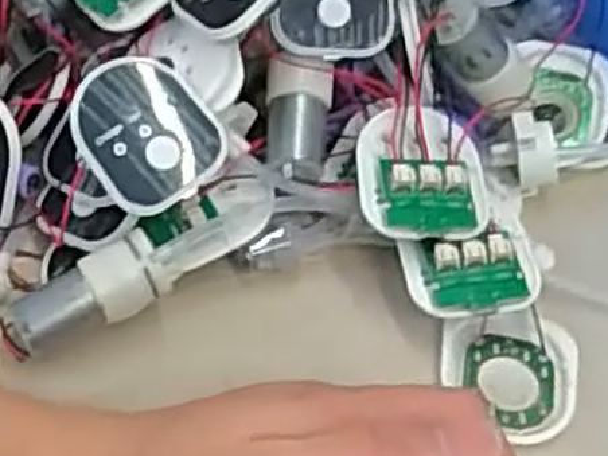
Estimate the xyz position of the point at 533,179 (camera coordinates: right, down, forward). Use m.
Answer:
(0.098, -0.022, 0.477)

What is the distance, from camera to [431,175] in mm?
417

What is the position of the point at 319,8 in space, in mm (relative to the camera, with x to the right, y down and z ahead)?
(6, -89, 427)

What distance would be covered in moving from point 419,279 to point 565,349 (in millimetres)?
62

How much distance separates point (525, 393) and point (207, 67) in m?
0.169

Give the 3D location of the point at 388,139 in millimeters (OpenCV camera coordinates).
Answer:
(33, -36, 427)

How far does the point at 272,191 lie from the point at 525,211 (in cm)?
12.1

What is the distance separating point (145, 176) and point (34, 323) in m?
0.068

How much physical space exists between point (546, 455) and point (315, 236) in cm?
11.7

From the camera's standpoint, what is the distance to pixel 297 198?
1.402ft

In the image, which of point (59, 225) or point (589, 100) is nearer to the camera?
point (59, 225)

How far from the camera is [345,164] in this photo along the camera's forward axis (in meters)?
0.453

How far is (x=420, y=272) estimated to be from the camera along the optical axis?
0.418m

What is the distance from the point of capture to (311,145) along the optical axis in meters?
0.432

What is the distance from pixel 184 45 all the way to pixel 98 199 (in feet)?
0.232

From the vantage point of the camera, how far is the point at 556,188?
49.4 centimetres

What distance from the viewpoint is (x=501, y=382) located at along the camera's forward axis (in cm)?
41.2

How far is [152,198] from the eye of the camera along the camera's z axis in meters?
0.386

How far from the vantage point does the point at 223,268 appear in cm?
43.1

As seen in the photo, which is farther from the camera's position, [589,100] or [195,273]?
[589,100]
